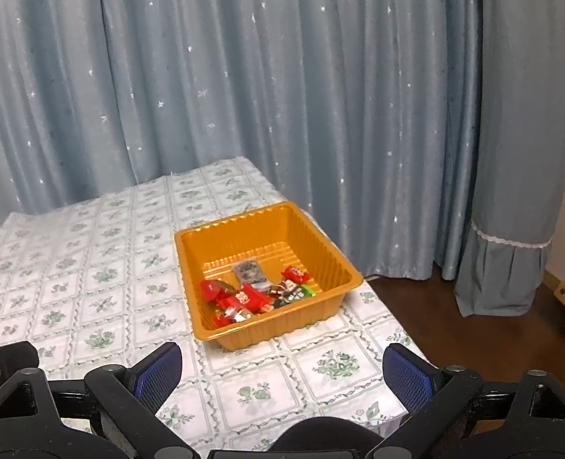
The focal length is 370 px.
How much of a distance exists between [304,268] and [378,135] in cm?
90.8

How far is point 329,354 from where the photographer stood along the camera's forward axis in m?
0.440

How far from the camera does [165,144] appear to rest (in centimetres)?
108.6

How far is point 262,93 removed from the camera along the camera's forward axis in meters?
1.129

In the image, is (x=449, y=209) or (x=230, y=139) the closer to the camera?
(x=230, y=139)

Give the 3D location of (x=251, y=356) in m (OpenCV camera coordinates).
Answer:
(-0.039, 0.158, 0.450)

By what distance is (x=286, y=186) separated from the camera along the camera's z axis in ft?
4.269

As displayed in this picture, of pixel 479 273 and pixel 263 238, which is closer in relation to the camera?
pixel 263 238

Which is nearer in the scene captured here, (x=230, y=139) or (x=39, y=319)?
(x=39, y=319)

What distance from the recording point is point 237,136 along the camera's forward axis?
43.03 inches

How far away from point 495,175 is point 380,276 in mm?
745

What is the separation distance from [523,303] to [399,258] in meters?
0.603

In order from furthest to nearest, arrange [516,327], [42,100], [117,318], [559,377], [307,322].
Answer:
[516,327], [559,377], [42,100], [117,318], [307,322]

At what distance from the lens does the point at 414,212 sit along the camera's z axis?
149.5 centimetres

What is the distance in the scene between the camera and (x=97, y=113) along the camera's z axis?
35.89 inches

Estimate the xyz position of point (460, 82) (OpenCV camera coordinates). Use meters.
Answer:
(0.657, -0.560, 1.212)

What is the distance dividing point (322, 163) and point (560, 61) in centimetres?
90.7

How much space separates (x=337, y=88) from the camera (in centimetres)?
109.1

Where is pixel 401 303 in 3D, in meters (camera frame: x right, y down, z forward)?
(0.522, 0.319, 1.565)

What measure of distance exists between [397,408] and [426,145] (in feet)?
3.906

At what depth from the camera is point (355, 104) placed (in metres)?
1.205

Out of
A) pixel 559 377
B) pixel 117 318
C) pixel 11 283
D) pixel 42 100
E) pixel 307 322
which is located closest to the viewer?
pixel 307 322

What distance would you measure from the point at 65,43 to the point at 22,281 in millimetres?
629
